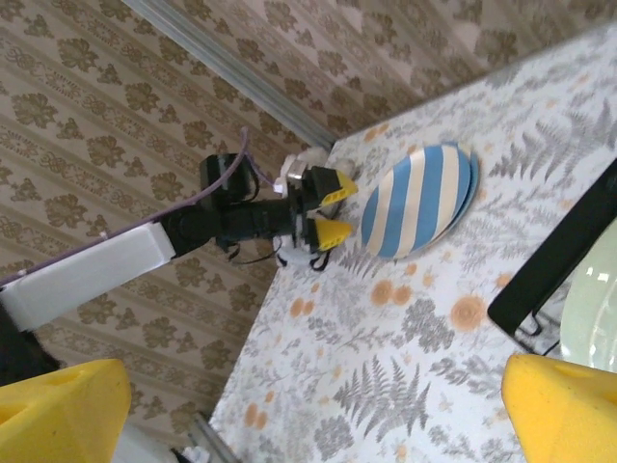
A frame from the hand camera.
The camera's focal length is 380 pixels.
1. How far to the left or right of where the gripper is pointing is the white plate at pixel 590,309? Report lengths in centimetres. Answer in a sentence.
In the left-right direction, the white plate at pixel 590,309 is displaced from the claw by 14.1cm right.
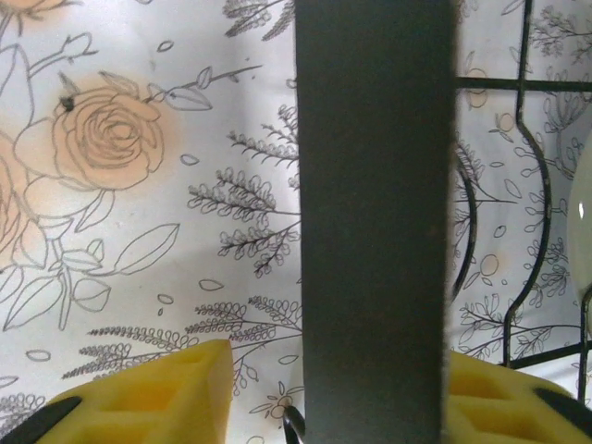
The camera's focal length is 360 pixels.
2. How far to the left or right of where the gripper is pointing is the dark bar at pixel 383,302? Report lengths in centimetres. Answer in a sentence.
In the left-right direction, the dark bar at pixel 383,302 is displaced from the claw by 1.1cm right.
